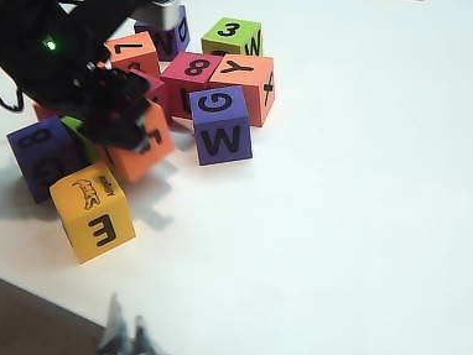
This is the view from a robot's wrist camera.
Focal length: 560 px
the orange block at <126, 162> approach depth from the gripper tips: 30.7 cm
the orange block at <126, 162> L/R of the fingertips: left
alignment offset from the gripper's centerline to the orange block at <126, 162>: left 4.2 cm, down 18.9 cm
